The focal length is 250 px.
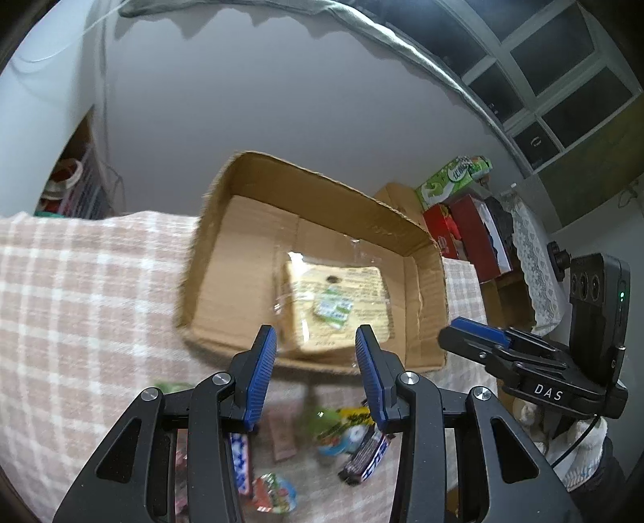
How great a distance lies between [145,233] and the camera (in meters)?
0.190

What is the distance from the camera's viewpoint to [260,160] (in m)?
0.213

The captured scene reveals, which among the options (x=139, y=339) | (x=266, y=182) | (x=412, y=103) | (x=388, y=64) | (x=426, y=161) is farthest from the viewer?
(x=426, y=161)

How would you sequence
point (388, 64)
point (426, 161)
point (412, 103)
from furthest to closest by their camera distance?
1. point (426, 161)
2. point (412, 103)
3. point (388, 64)

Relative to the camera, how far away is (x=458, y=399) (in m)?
0.066

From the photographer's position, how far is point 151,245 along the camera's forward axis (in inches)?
7.47

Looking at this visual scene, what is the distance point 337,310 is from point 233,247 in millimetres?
114

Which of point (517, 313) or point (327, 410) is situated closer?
point (327, 410)

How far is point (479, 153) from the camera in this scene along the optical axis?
0.725 m

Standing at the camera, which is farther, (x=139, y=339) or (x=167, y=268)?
(x=167, y=268)

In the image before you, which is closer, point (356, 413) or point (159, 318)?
point (159, 318)

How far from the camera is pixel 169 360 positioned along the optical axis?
165 mm

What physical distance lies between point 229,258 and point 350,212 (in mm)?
139

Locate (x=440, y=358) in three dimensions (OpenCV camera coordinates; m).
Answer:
(0.128, 0.103, 0.233)

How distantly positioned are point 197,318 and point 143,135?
59.5 cm

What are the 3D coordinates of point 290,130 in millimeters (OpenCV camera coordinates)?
(-82, -347, 592)

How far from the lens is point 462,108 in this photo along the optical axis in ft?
1.762

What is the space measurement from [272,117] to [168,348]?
569 millimetres

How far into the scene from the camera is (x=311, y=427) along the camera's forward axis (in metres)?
0.197

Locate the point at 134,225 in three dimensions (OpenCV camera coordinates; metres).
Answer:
(-0.177, -0.036, 0.185)

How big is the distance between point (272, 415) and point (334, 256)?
179 millimetres

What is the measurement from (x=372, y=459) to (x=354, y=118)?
699 millimetres

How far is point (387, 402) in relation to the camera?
70mm
